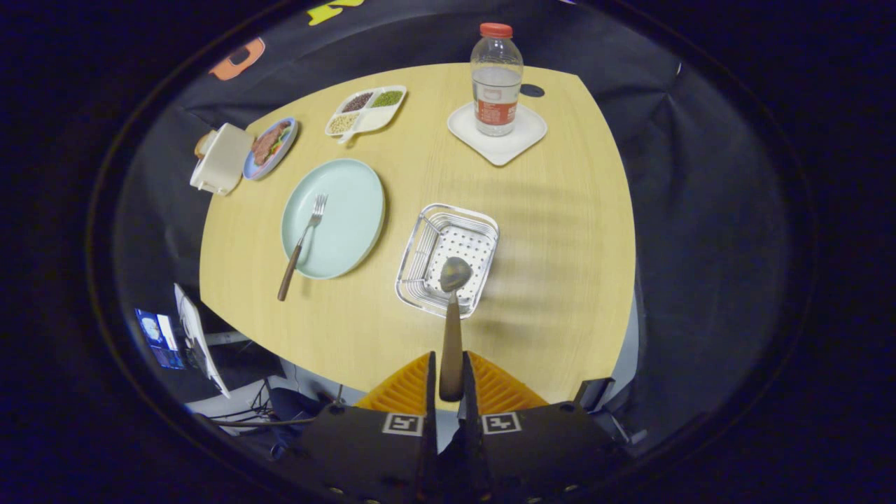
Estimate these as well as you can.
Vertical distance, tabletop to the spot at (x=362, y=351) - 0 cm
